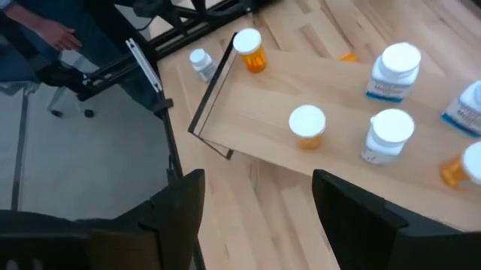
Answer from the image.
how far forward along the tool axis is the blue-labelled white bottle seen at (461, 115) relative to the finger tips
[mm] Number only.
179
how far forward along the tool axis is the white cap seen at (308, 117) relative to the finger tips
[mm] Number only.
201
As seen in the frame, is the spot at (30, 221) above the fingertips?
no
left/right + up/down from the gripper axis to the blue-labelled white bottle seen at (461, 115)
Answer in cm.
right 25.1 and down 2.1
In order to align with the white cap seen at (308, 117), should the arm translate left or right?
right
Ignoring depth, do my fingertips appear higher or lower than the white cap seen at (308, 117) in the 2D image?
lower
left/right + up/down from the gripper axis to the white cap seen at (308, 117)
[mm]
right 77 and down 30
